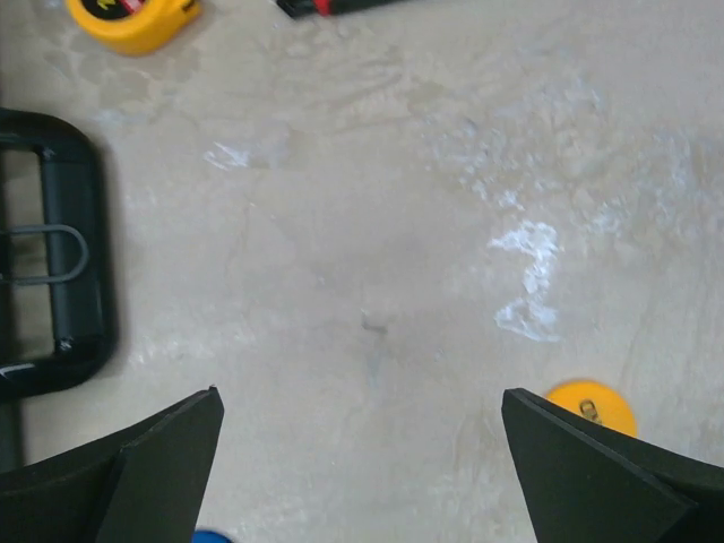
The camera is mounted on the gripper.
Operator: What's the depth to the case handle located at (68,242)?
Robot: Its depth is about 24.3 cm.
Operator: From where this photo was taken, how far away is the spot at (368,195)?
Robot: The spot at (368,195) sits about 25.1 cm away.
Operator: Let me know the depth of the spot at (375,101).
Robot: I'd estimate 25.2 cm.
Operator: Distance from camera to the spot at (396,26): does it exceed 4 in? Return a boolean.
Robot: true
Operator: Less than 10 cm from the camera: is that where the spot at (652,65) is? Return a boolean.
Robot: false
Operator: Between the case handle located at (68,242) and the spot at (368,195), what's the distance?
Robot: It's about 15.1 cm.
